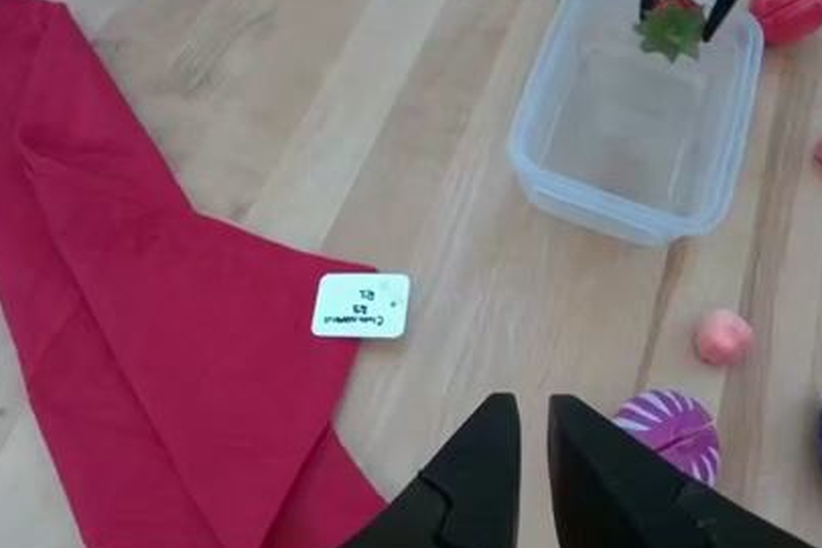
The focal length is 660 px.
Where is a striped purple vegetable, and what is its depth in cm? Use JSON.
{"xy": [660, 417], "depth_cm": 30.4}
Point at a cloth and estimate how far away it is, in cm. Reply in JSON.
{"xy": [185, 380], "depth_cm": 31.7}
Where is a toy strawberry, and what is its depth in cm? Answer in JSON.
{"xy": [672, 23], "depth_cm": 35.6}
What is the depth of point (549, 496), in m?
0.325
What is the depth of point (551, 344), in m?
0.355
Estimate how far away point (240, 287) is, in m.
0.340
